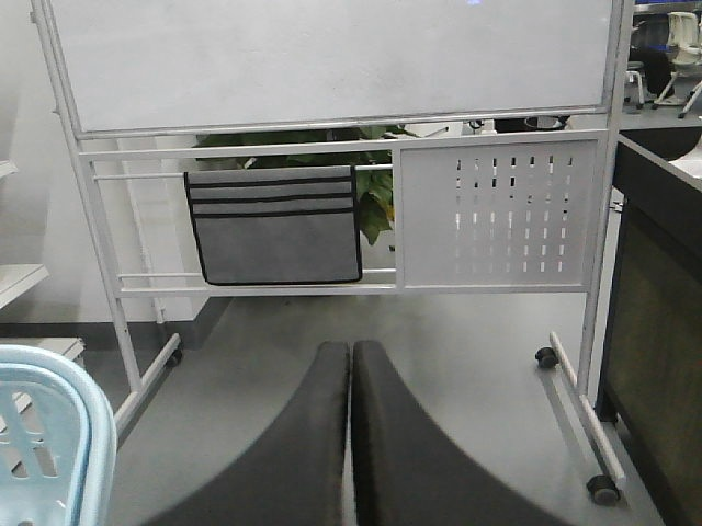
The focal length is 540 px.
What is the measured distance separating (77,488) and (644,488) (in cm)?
130.8

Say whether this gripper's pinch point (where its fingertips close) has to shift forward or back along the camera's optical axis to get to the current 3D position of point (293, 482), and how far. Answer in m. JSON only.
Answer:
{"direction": "back", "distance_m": 0.054}

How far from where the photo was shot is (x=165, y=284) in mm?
1749

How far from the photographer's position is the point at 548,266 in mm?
1260

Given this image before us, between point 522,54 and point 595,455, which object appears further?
point 595,455

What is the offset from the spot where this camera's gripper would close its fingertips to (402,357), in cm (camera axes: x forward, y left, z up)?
(162.7, -17.3, -32.6)

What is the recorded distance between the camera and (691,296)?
95.8 centimetres

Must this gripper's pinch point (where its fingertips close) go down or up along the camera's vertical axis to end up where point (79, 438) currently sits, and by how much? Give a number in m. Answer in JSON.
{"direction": "down", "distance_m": 0.056}

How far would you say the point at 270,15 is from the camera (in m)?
1.11

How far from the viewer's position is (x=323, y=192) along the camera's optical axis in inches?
48.61

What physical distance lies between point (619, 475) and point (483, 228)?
59.1 centimetres

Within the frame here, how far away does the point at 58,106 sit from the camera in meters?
1.22

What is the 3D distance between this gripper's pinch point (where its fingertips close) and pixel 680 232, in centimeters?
99.6

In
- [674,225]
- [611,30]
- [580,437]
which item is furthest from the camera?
[580,437]

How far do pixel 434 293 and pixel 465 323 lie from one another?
651mm

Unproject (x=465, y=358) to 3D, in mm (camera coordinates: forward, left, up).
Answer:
(1713, -370, -352)

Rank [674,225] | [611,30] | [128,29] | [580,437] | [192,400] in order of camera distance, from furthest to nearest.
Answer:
[192,400]
[580,437]
[128,29]
[611,30]
[674,225]

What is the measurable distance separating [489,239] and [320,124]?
0.47m

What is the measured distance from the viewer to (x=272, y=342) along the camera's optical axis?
6.193 ft

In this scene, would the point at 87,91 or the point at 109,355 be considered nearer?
the point at 87,91

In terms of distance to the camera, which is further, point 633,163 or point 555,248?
point 555,248

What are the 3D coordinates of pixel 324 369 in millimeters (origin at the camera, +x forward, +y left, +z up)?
(101, 5, -23)

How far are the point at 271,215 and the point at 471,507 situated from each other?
48.29 inches

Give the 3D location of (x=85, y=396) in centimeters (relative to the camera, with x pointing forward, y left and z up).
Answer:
(25.6, 12.3, -7.0)

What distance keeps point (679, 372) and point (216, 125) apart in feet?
3.46

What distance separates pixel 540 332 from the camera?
1.82 metres

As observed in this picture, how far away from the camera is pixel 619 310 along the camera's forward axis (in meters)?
1.25
